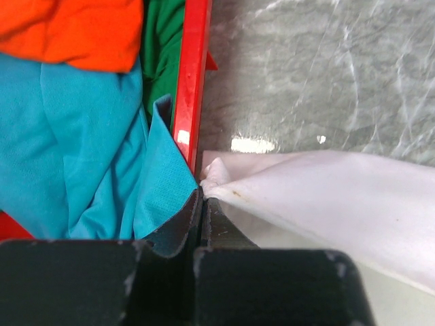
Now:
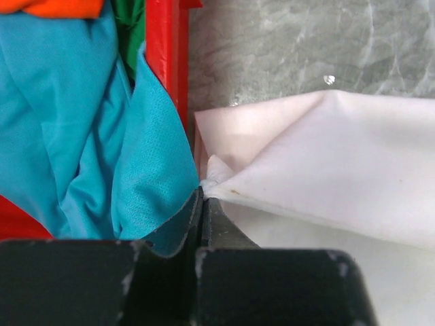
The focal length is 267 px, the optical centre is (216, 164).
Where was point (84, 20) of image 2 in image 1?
[117, 73]
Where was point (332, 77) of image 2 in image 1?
[324, 138]
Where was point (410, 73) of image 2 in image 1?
[387, 140]
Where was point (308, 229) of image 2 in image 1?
hidden
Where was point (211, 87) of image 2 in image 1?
[219, 136]
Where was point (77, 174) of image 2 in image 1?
[91, 205]
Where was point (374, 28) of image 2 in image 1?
[358, 101]
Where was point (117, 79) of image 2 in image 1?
[138, 123]
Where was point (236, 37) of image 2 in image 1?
[244, 96]
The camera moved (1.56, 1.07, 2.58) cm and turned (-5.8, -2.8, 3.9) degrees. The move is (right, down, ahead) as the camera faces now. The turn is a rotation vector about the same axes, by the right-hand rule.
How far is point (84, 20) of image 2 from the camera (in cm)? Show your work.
Match in image 1: (117, 73)
Lens distortion: small
With the camera's turn undone = (117, 73) rotated by (5.8, 2.8, -3.9) degrees = (121, 50)
Shift in x = 121 − 84 = 37 px
Pixels from centre = 121 − 216 = -95 px
Depth = (focal length × move right − pixels from centre × move ahead) / shift = (267 × 1.56 − (-95) × 2.58) / 37 = (416.52 − (-245.1)) / 37 = 661.62 / 37 = 17.9 cm
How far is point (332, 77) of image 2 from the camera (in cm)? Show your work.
Match in image 1: (324, 138)
Lens distortion: small
With the camera's turn undone = (324, 138) rotated by (5.8, 2.8, -3.9) degrees = (338, 101)
Shift in y = 101 − 77 = 24 px
Pixels from centre = 101 − 164 = -63 px
Depth = (focal length × move down − pixels from centre × move ahead) / shift = (267 × 1.07 − (-63) × 2.58) / 24 = (285.69 − (-162.54)) / 24 = 448.23 / 24 = 18.7 cm
